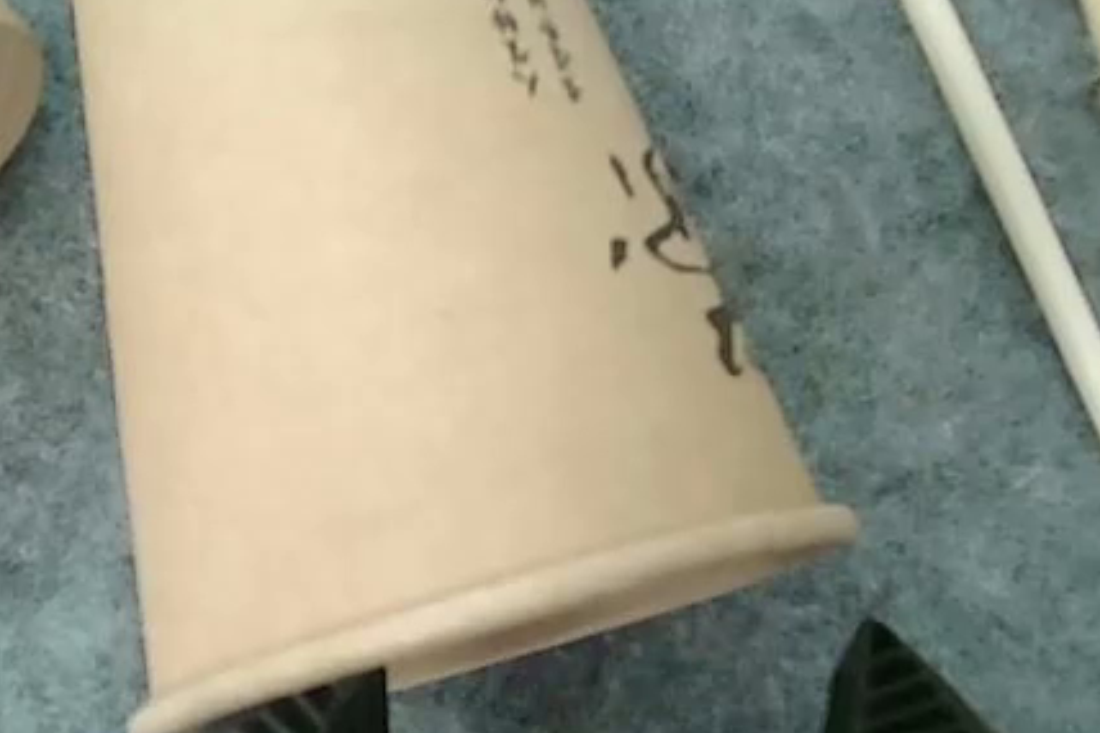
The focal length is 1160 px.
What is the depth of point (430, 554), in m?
0.09
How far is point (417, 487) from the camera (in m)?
0.10
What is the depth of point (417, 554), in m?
0.09
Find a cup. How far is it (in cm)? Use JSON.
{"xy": [402, 294], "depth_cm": 10.0}
